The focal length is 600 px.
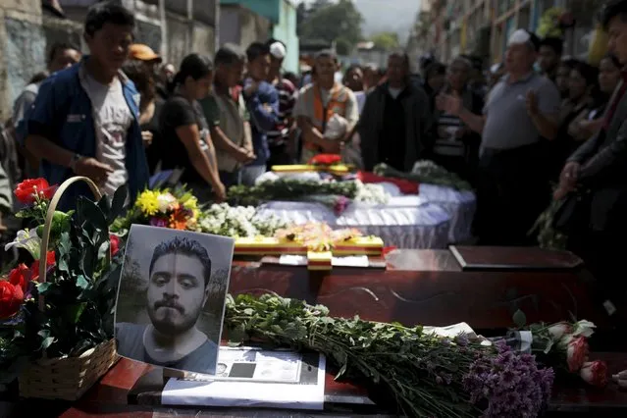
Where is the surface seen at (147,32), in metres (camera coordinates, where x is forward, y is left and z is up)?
(7.46, 2.07, 2.20)

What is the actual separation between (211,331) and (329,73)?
408cm

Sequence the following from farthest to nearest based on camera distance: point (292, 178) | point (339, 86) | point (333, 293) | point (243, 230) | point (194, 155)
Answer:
point (339, 86) > point (292, 178) > point (194, 155) > point (243, 230) > point (333, 293)

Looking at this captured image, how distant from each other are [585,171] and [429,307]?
1217 mm

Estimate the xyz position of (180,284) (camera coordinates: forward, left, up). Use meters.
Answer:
(1.51, 0.34, -0.19)

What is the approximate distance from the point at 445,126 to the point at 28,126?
3.95 meters

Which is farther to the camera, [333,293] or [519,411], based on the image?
[333,293]

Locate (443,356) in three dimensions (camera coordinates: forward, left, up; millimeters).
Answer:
(1556, -337, -385)

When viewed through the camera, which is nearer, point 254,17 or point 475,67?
point 475,67

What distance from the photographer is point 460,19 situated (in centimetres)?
3034

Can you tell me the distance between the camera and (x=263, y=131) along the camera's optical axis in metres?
5.30

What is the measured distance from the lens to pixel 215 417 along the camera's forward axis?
4.71ft

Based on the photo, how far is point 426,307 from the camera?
2.34 metres

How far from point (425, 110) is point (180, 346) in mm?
4396

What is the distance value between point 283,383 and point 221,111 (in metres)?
3.03

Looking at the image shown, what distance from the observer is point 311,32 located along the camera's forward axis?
63.1 meters

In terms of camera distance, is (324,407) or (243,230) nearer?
(324,407)

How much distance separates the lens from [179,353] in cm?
152

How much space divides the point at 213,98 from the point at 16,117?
4.11ft

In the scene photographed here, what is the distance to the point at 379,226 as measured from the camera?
12.3 feet

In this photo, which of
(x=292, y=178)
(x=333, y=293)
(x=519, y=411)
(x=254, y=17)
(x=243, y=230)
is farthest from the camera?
(x=254, y=17)

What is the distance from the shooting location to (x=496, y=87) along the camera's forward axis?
4.73 meters

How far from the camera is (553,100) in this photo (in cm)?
443
